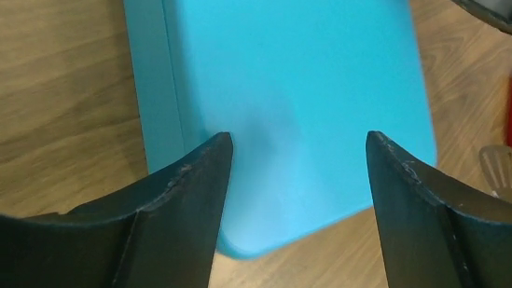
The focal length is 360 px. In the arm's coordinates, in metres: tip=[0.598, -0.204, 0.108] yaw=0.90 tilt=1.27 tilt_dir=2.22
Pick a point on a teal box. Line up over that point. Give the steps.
Teal box: at (272, 36)
Where the gripper would land: (263, 147)
Gap right in the image ≈ 0.001 m
Gap up in the image ≈ 0.055 m
Image right, in the arm's axes = (cos(yaw), sin(yaw)) = (cos(0.90), sin(0.90)) = (0.622, 0.783)
Image up, in the arm's axes = (-sin(yaw), cos(yaw)) = (-0.783, 0.622)
Move = gap right × image right + gap up × image up = 0.001 × (0.622, 0.783) + 0.055 × (-0.783, 0.622) = (-0.042, 0.035) m
New position = tip + move = (0.598, -0.204) + (-0.042, 0.035) = (0.556, -0.169) m
Length of the move = √((-0.042)² + 0.035²) = 0.055 m
Lined up already (within 0.02 m)? 0.055 ≥ 0.02, so no
